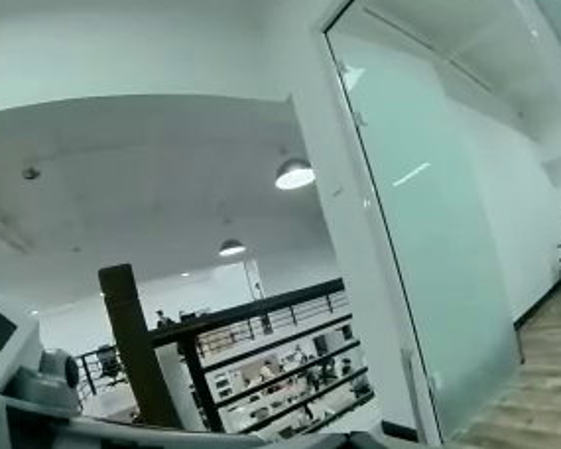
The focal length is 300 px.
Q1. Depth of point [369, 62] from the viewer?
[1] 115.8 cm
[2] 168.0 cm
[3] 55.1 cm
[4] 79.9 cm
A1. [2]

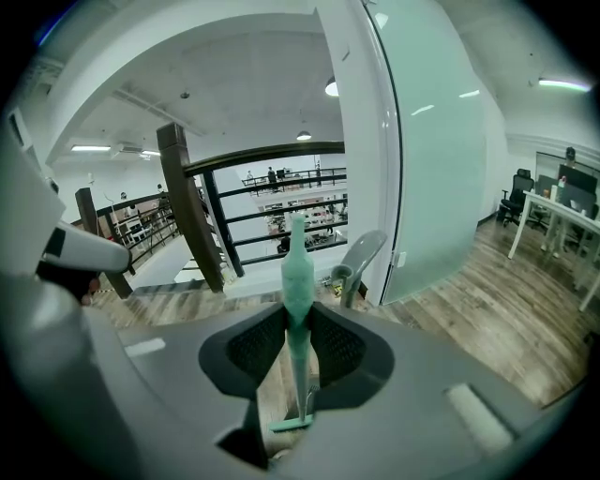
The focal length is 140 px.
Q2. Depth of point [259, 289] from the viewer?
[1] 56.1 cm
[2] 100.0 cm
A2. [2]

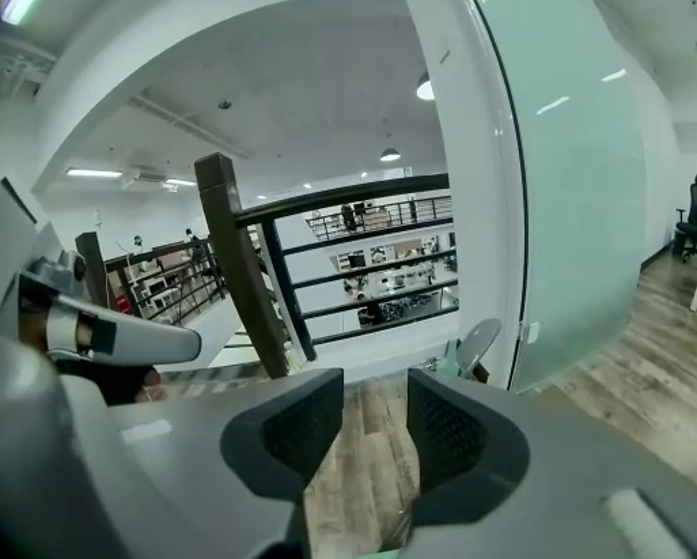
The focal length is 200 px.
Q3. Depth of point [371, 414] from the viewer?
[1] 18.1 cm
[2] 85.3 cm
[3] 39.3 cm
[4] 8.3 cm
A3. [2]

